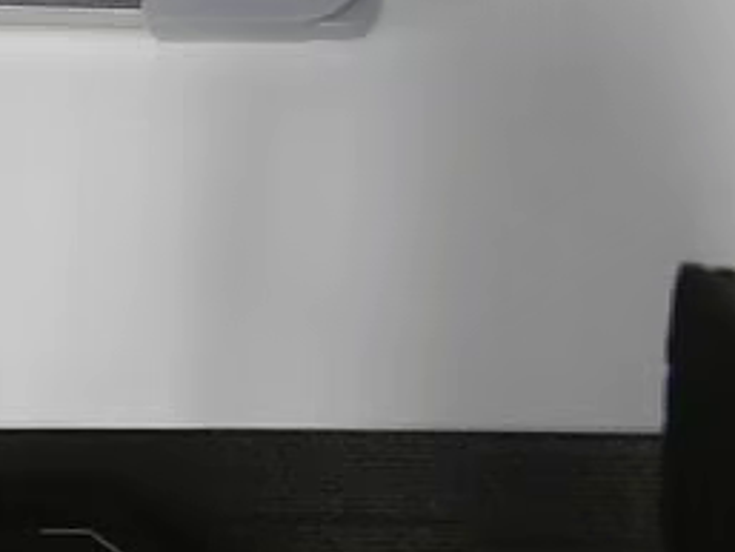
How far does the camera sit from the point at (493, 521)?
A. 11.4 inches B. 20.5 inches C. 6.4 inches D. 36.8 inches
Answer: D
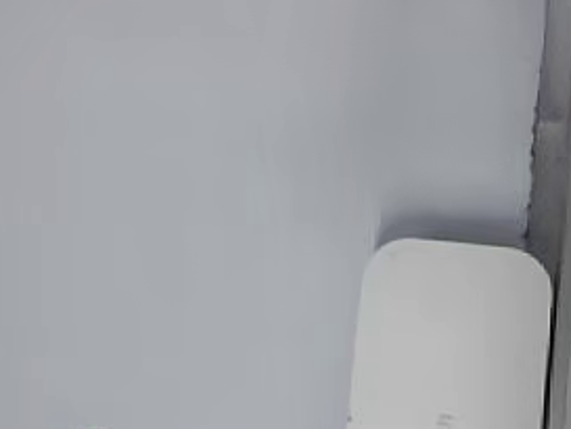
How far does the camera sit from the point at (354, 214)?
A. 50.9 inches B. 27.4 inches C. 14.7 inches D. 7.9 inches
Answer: C
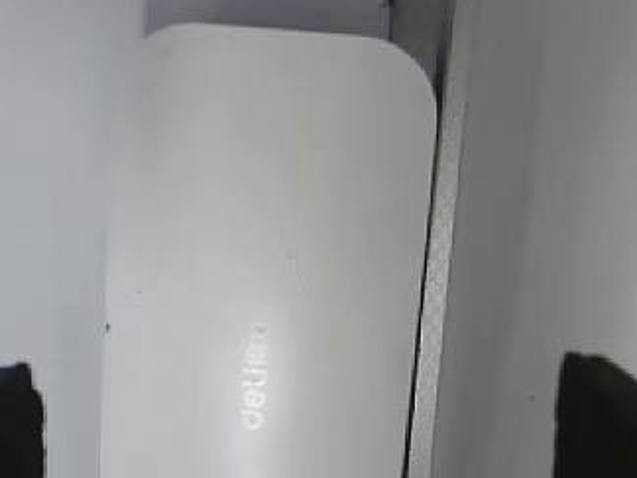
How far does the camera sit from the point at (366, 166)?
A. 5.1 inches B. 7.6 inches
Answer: B
